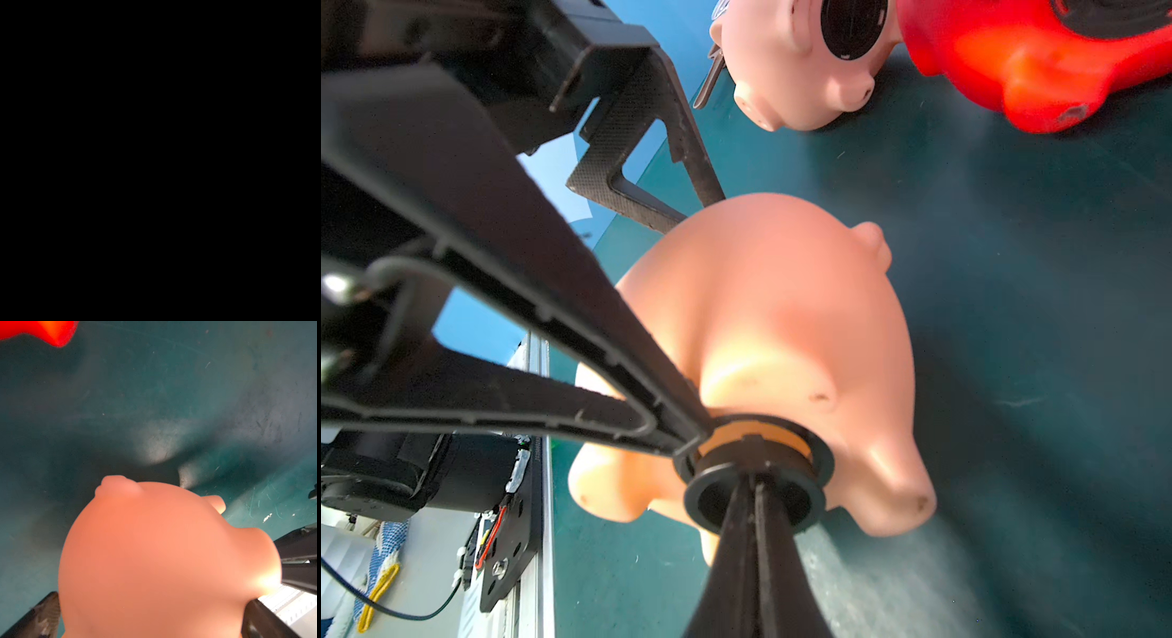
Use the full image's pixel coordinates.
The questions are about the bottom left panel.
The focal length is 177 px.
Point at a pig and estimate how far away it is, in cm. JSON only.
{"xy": [157, 554], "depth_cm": 7.9}
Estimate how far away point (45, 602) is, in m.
0.081
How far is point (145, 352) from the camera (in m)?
0.114
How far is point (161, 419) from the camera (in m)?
0.131
